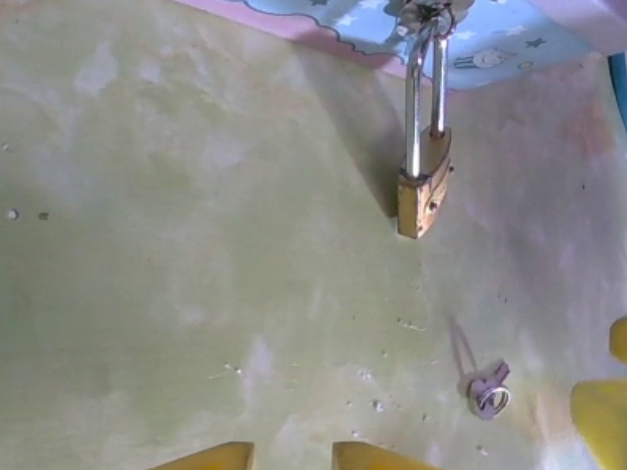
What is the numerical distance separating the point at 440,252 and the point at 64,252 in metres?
0.146

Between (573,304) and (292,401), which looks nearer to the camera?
(292,401)

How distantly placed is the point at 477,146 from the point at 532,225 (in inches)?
2.19

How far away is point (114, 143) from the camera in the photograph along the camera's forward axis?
5.64 inches

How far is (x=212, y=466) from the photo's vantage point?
3.17 inches

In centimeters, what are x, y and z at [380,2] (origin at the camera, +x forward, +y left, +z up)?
(16.7, -1.8, 6.2)

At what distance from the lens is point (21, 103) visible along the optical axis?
129mm

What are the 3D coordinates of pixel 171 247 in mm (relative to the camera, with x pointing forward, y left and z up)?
(152, 35, -3)

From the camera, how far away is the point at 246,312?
0.166 m

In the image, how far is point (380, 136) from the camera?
0.217 m

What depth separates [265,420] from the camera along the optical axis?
16.7cm

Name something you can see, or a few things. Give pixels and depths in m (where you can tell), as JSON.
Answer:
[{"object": "counter", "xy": [19, 258], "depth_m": 0.125}, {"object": "ring", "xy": [421, 11]}]

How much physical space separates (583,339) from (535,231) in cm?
7.0

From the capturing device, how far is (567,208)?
325 mm

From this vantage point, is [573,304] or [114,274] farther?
[573,304]

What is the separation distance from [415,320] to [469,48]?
0.306ft

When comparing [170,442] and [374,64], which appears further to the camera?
[374,64]

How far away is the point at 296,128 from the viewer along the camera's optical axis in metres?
0.187
